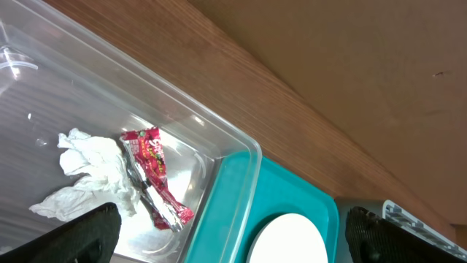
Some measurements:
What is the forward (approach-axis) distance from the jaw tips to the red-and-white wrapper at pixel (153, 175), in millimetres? 160 millimetres
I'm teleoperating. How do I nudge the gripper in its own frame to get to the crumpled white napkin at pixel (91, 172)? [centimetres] left by 16.1 centimetres, down by 8.6 centimetres, forward by 14.9 centimetres
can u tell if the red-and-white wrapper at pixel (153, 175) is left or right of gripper left
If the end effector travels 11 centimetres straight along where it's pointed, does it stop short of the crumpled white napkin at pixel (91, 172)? yes
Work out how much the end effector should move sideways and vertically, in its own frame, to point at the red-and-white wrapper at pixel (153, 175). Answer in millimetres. left by 96 millimetres, down by 99 millimetres
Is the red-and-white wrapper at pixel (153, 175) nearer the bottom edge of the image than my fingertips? no
